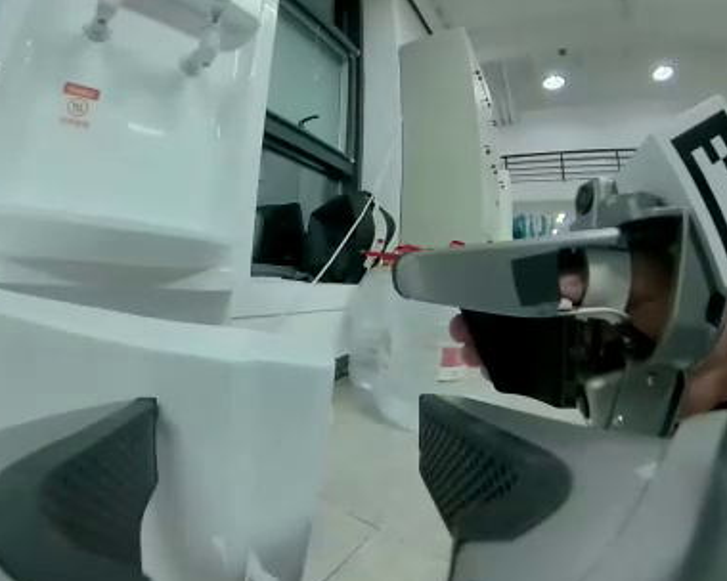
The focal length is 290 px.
1. In this picture, how far from the camera is point (274,203) (m)? Just the number.
1.41
2. In this picture, how far from the camera is point (462,104) (m)? Just the number.
1.33
3. In this picture, how far from the camera is point (375,39) (m)? Just the number.
1.51
